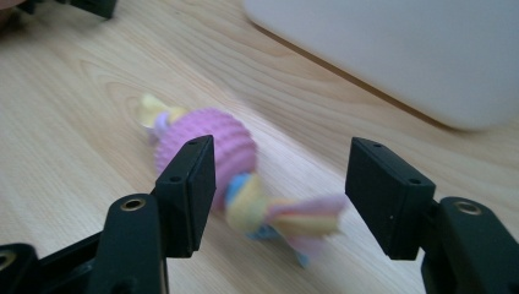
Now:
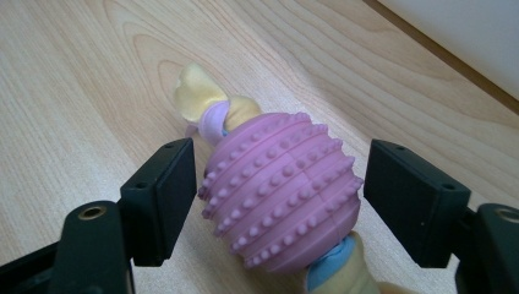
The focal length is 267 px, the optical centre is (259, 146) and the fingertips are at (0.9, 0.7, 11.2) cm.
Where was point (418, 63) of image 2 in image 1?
[309, 73]
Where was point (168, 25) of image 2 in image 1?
[131, 73]
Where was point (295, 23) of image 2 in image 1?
[223, 59]
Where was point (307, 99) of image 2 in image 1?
[234, 108]
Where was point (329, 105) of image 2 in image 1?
[250, 109]
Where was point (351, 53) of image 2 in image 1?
[264, 73]
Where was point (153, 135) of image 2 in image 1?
[126, 147]
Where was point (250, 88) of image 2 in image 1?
[193, 107]
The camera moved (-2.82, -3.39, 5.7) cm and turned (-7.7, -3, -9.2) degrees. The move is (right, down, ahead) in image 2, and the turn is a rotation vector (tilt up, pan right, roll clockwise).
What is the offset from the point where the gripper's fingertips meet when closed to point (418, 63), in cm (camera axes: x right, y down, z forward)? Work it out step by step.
Same point in image 1: (309, 73)
Lens distortion: small
Without the rotation = (309, 73) rotated by (7.7, 3, 9.2) degrees = (341, 42)
Parallax in x = 341 - 418 = -77 px
Pixels from centre = 341 - 259 = 82 px
Depth = (focal length * move right - pixels from centre * move ahead) / parallax = (267 * (-2.82) - 82 * 5.7) / (-77) = (-752.94 - 467.4) / (-77) = -1220.34 / (-77) = 15.8 cm
Right of the camera = (x - centre x) * depth / focal length = (418 - 259) * 15.8 / 267 = 9.4 cm
Down from the camera = (y - centre y) * depth / focal length = (63 - 146) * 15.8 / 267 = -4.9 cm
Offset = (right, down, depth) - fingertips = (9.4, -4.9, 15.8) - (0.9, 0.7, 11.2) = (8.5, -5.6, 4.6) cm
Is that point where the fingertips would close? no
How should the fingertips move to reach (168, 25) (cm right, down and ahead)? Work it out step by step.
Same point in image 1: (131, 73)
Lens distortion: small
Without the rotation = (131, 73) rotated by (7.7, 3, 9.2) degrees = (158, 16)
Parallax in x = 158 - 168 = -10 px
Pixels from centre = 158 - 259 = -101 px
Depth = (focal length * move right - pixels from centre * move ahead) / parallax = (267 * (-2.82) - (-101) * 5.7) / (-10) = (-752.94 - (-575.7)) / (-10) = -177.24 / (-10) = 17.7 cm
Right of the camera = (x - centre x) * depth / focal length = (168 - 259) * 17.7 / 267 = -6.0 cm
Down from the camera = (y - centre y) * depth / focal length = (25 - 146) * 17.7 / 267 = -8.0 cm
Offset = (right, down, depth) - fingertips = (-6.0, -8.0, 17.7) - (0.9, 0.7, 11.2) = (-6.9, -8.7, 6.5) cm
Is that point where the fingertips would close? no
